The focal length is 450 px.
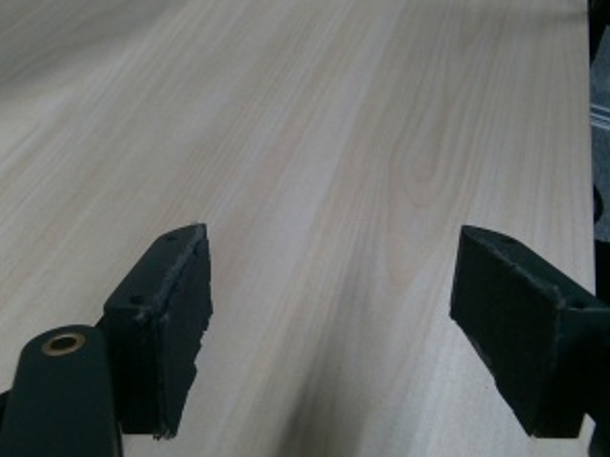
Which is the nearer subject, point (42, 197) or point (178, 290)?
point (178, 290)

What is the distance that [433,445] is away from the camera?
0.429 ft

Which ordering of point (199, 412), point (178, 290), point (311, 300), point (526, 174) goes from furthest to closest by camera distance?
point (526, 174)
point (311, 300)
point (199, 412)
point (178, 290)

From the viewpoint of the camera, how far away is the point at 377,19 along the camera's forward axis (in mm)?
251

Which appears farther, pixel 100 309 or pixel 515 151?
pixel 515 151

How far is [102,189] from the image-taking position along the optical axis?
170 millimetres

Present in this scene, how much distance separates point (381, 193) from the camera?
0.596 ft

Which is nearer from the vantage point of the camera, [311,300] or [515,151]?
[311,300]

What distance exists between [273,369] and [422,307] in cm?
5.5

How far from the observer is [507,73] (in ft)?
0.769

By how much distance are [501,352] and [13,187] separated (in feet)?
0.570

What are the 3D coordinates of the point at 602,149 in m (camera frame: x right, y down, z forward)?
(0.732, -0.193, 1.117)

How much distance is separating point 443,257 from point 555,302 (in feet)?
0.323

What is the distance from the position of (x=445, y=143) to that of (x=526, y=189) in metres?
0.039

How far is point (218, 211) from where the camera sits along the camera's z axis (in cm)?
16.9

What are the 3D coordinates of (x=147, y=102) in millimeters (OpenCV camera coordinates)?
(-71, -57, 198)

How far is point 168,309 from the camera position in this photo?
7.0 cm

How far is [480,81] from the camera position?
229 millimetres

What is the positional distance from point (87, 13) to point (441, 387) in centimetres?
24.4

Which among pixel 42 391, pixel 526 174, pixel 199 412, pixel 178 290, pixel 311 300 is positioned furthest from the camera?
pixel 526 174

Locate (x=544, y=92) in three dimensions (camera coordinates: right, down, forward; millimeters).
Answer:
(122, -69, 229)

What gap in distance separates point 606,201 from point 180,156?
1.120 meters

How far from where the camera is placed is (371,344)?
0.146m
